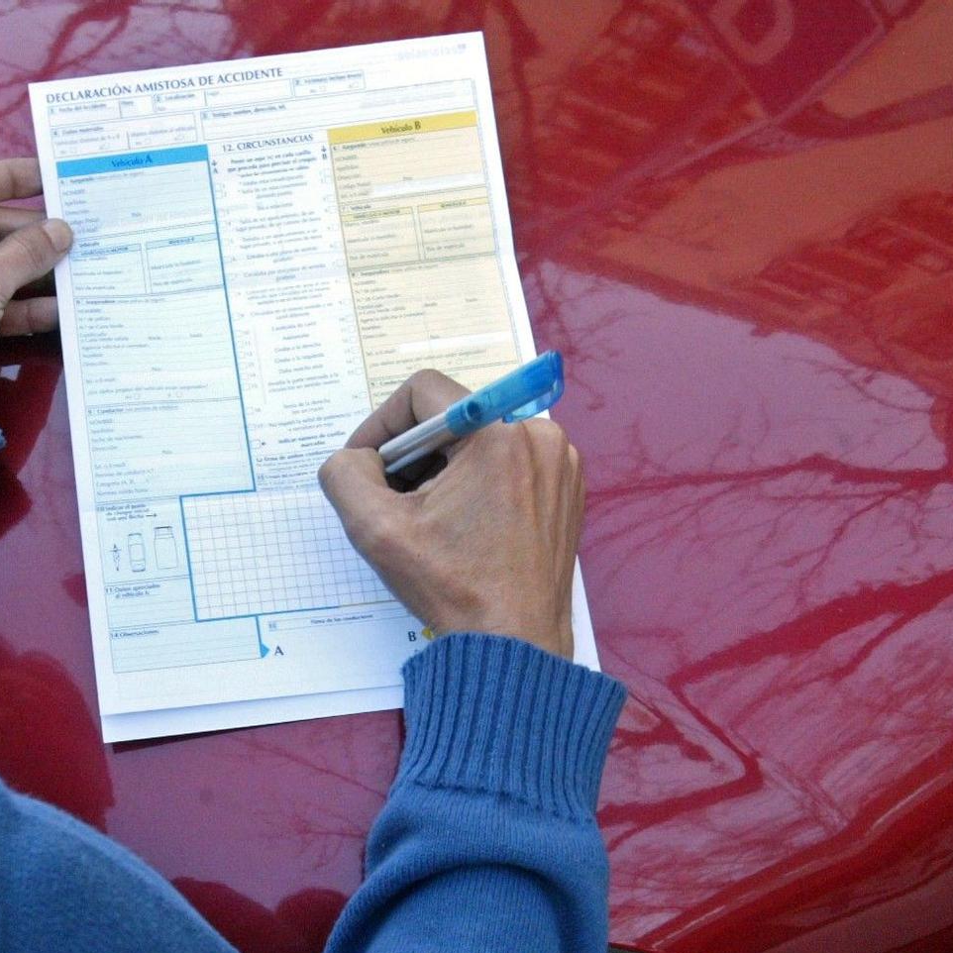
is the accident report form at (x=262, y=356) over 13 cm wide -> Yes
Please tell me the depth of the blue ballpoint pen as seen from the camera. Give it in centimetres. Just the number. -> 81
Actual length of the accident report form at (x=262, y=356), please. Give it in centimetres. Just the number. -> 31
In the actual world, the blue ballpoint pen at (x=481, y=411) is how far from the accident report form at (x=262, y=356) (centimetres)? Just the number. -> 12
